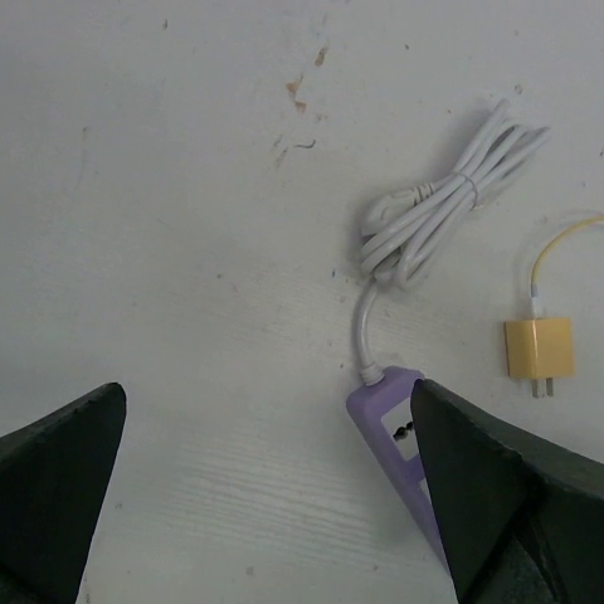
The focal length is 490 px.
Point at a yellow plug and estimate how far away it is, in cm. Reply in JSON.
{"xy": [537, 342], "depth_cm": 34.0}
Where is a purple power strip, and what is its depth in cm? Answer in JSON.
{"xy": [379, 408], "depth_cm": 30.6}
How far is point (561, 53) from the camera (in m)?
0.395
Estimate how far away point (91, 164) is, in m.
0.305
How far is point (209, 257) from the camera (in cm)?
31.8
